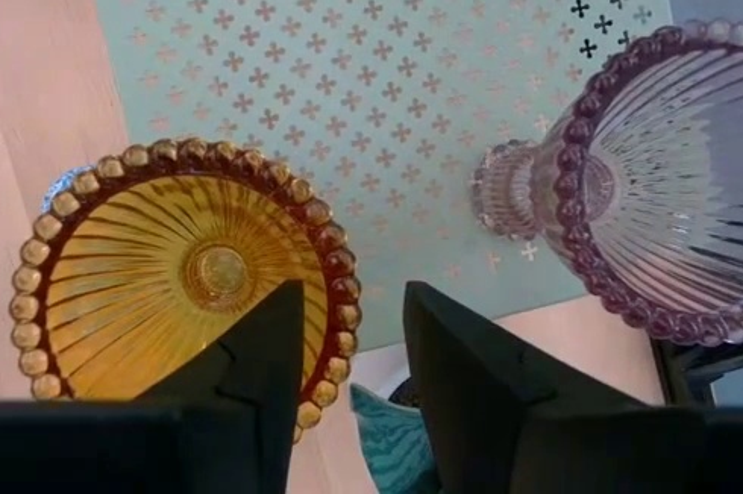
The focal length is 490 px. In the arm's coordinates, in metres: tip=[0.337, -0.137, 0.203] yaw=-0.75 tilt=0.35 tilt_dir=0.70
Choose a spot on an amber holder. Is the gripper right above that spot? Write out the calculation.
Amber holder: at (184, 273)
Spot straight below the gripper: (358, 300)
Offset right in the picture ≈ -0.042 m
Offset up in the picture ≈ 0.004 m
Picture right, in the arm's axes = (cos(yaw), sin(yaw)) = (cos(-0.75), sin(-0.75)) = (0.732, -0.682)
Picture up, in the arm's axes = (-sin(yaw), cos(yaw)) = (0.682, 0.732)
Move = offset right × picture right + offset up × picture up = -0.042 × (0.732, -0.682) + 0.004 × (0.682, 0.732) = (-0.028, 0.032) m
New position = tip + move = (0.337, -0.137) + (-0.028, 0.032) = (0.309, -0.105) m
Length of the move = √((-0.028)² + 0.032²) = 0.043 m
Lined up (within 0.02 m)? 0.043 ≥ 0.02, so no
